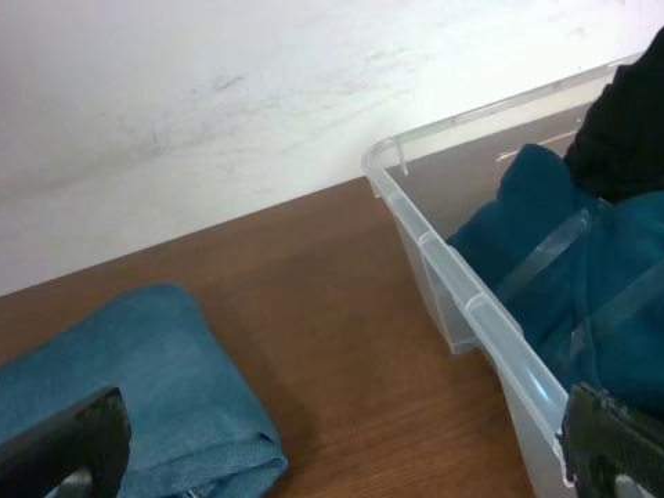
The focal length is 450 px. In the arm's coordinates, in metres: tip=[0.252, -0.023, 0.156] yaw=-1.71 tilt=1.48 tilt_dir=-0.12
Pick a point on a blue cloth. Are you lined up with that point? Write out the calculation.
Blue cloth: pixel (141, 347)
Where the gripper would land if lowered straight down: below the image
Gap right in the image ≈ -0.190 m
Gap up in the image ≈ 0.180 m
Image right, in the arm's axes = (cos(yaw), sin(yaw)) = (cos(-1.71), sin(-1.71)) = (-0.139, -0.990)
Image up, in the arm's axes = (-sin(yaw), cos(yaw)) = (0.990, -0.139)
Move = gap right × image right + gap up × image up = -0.190 × (-0.139, -0.990) + 0.180 × (0.990, -0.139) = (0.205, 0.163) m
Target = tip + move = (0.252, -0.023) + (0.205, 0.163) = (0.457, 0.140) m
Distance to move = √(0.205² + 0.163²) = 0.262 m
Lined up (within 0.02 m)? 0.262 ≥ 0.02, so no
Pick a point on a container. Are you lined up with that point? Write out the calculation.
Container: pixel (436, 166)
Where the gripper would land if lowered straight down: below the image
Gap right in the image ≈ 0.049 m
Gap up in the image ≈ 0.239 m
Image right, in the arm's axes = (cos(yaw), sin(yaw)) = (cos(-1.71), sin(-1.71)) = (-0.139, -0.990)
Image up, in the arm's axes = (-sin(yaw), cos(yaw)) = (0.990, -0.139)
Move = gap right × image right + gap up × image up = 0.049 × (-0.139, -0.990) + 0.239 × (0.990, -0.139) = (0.230, -0.082) m
Target = tip + move = (0.252, -0.023) + (0.230, -0.082) = (0.482, -0.105) m
Distance to move = √(0.230² + (-0.082)²) = 0.244 m
Lined up (within 0.02 m)? 0.244 ≥ 0.02, so no
